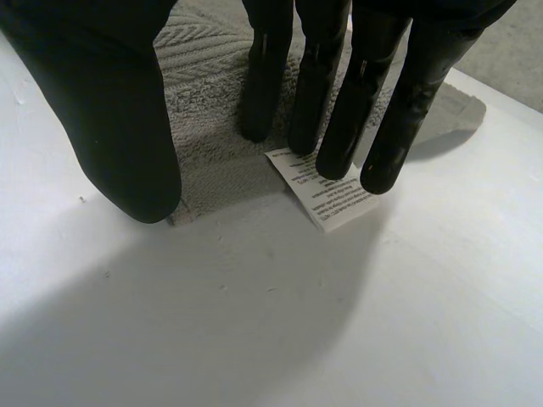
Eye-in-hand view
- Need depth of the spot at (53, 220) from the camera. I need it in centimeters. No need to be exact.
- Its depth is about 10 cm.
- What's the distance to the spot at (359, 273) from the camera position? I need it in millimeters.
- 124 mm from the camera.
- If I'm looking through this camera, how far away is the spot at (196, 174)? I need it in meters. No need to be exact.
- I'd say 0.13 m.
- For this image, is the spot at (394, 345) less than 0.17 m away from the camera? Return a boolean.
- true
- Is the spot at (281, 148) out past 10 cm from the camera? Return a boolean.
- true
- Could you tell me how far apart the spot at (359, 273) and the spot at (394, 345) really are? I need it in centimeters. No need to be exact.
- I'd say 3 cm.
